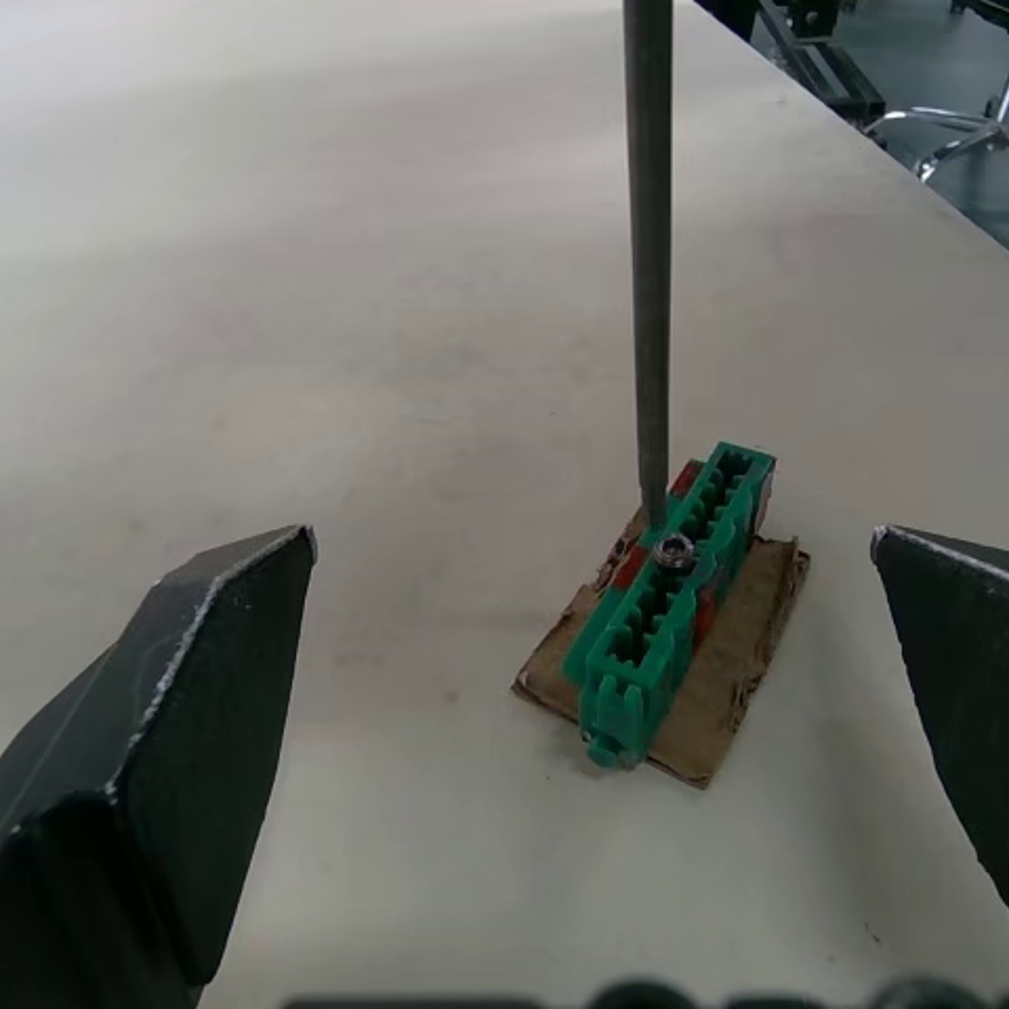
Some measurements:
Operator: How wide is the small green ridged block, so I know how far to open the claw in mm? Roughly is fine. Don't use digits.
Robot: thirteen millimetres
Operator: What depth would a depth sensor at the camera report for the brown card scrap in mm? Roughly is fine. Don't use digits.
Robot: one hundred ten millimetres
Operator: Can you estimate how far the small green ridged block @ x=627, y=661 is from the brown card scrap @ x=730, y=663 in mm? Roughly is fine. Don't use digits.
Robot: seventeen millimetres
